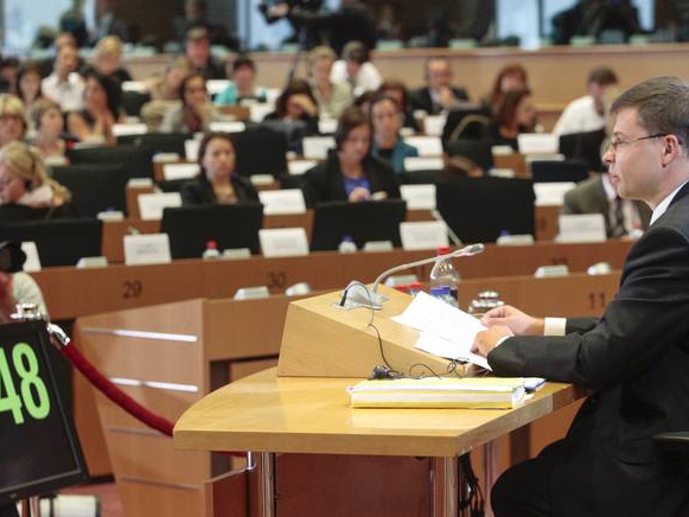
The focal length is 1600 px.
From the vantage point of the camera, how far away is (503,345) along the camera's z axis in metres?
3.26

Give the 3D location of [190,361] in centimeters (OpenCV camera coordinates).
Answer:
(-49, 33, 512)

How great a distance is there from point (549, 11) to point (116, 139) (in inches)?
251

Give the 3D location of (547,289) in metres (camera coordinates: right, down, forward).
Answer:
(0.72, 0.11, 5.65)

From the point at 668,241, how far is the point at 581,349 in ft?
0.88

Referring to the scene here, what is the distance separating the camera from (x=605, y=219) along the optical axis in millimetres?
7722

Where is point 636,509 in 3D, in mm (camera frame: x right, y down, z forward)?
(563, 484, 3097)

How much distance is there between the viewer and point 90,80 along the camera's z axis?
11935mm

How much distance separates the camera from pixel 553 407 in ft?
10.0

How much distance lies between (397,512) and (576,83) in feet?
39.9

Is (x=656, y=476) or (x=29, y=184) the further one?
(x=29, y=184)

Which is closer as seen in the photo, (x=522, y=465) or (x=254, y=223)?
(x=522, y=465)

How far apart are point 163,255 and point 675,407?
3.54m

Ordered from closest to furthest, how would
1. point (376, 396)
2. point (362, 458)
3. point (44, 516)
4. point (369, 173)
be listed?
point (376, 396)
point (362, 458)
point (44, 516)
point (369, 173)

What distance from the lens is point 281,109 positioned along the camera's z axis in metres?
11.9

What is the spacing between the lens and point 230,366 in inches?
202

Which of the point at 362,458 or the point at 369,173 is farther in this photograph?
the point at 369,173

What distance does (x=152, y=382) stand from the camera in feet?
17.3

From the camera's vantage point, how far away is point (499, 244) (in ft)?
22.0

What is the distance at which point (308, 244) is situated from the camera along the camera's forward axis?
759 cm

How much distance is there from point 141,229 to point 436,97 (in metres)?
7.02

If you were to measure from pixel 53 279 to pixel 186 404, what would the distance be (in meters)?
1.02

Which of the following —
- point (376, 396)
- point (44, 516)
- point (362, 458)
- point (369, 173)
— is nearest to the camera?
point (376, 396)
